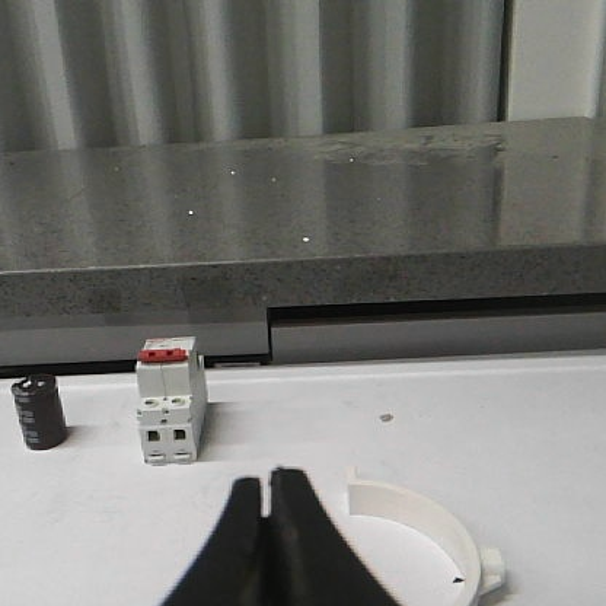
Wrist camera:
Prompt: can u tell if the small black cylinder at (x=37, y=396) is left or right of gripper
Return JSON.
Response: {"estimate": "left"}

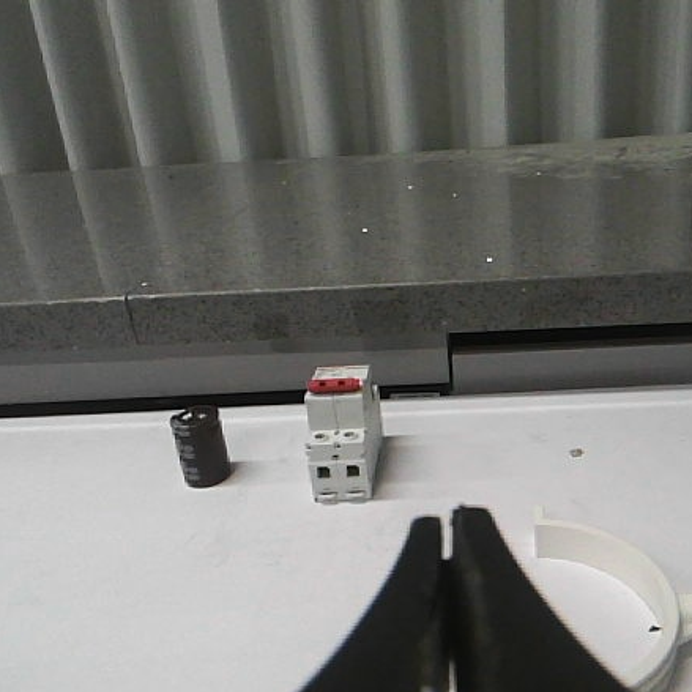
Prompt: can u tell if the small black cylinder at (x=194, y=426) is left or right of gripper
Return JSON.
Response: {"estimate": "left"}

